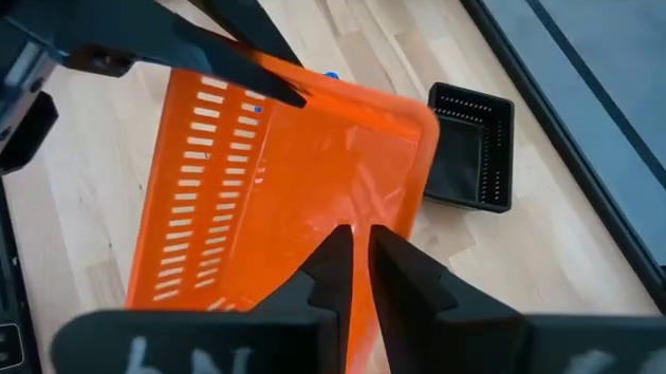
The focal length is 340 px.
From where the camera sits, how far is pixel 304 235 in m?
0.198

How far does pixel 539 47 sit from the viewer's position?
66.20 inches

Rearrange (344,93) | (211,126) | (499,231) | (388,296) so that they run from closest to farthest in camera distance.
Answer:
(388,296) → (344,93) → (211,126) → (499,231)

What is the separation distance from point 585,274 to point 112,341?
58.2cm

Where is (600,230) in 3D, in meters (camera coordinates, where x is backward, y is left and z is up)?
(-0.495, -0.388, -0.064)

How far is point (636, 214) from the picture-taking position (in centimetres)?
145.5

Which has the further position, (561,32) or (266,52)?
(561,32)

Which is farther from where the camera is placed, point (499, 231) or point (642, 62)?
point (642, 62)

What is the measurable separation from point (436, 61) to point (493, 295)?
1.193ft

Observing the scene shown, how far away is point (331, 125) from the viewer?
0.187m

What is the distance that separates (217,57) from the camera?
111 millimetres

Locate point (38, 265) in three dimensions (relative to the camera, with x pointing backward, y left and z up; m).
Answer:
(-0.392, 0.342, -0.092)

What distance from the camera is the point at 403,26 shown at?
1.874ft

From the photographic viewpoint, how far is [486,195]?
446 millimetres

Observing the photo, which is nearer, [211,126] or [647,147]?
[211,126]

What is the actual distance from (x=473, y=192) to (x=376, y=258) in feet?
1.352

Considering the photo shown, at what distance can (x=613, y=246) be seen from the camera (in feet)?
1.607

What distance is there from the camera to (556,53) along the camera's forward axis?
1.684m

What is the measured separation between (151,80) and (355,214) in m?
0.433

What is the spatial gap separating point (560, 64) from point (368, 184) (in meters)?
1.929

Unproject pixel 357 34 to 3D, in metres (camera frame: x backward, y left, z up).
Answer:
(-0.554, -0.040, 0.247)

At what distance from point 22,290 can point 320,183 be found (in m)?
0.410

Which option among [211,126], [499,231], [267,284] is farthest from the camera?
[499,231]
